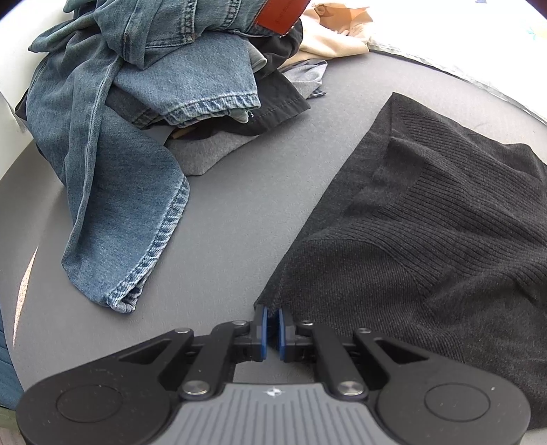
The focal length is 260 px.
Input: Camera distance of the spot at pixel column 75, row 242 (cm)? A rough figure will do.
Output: 23 cm
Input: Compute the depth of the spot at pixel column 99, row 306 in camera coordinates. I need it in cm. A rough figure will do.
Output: 20 cm
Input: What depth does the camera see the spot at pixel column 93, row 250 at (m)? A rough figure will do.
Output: 0.23 m
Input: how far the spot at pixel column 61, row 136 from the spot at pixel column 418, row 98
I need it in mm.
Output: 469 mm
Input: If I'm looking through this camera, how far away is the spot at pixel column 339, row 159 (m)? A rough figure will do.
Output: 0.24 m
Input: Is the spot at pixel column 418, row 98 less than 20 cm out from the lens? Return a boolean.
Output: false
